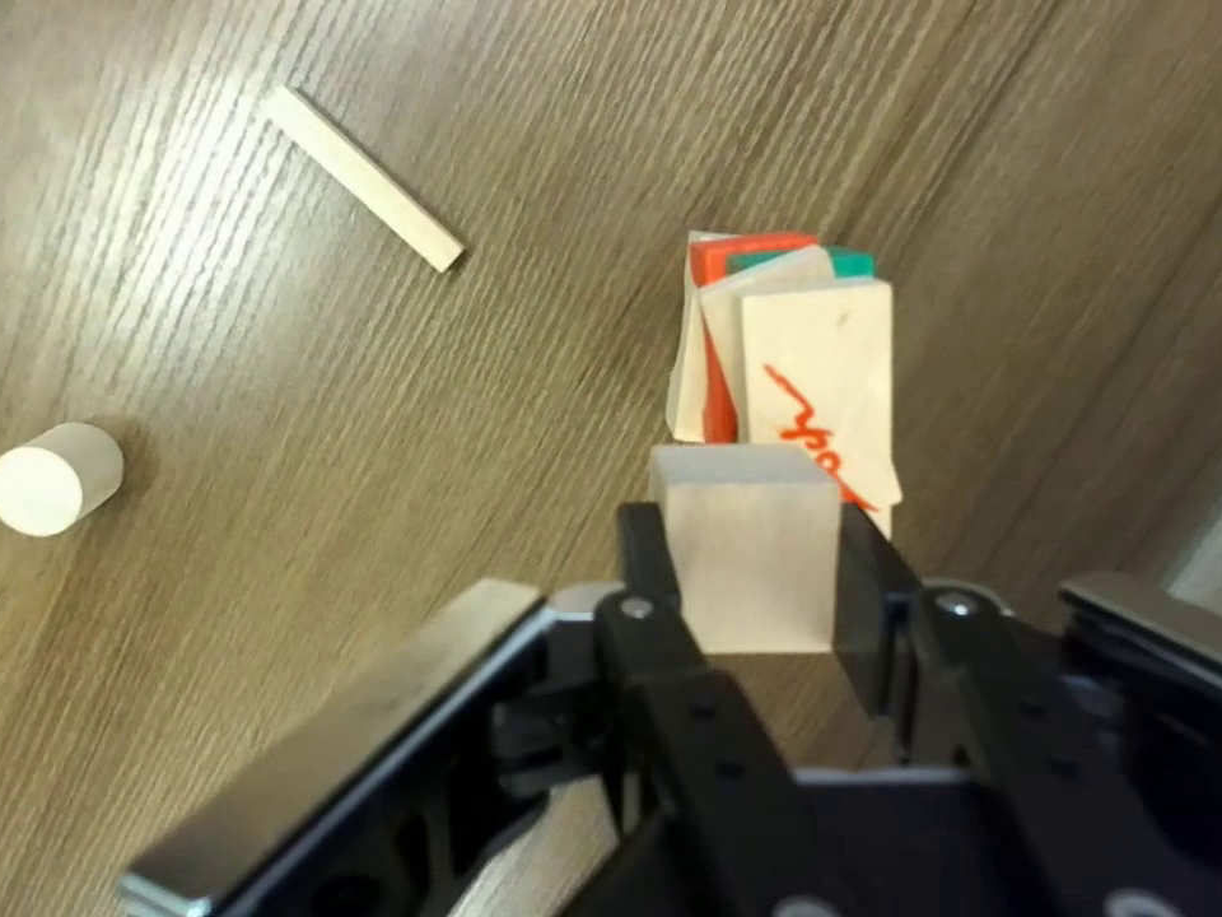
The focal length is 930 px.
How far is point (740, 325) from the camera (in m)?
0.195
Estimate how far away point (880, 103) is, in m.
0.288
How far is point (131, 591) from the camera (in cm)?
33.2
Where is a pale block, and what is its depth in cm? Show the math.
Pixel: (749, 498)
Edges: (745, 445), (745, 652)
Apparent size = 652 - 445 = 207 px
Physical size: about 3.9 cm
Depth = focal length * physical size / apparent size = 930 * 3.9 / 207 = 17.5 cm
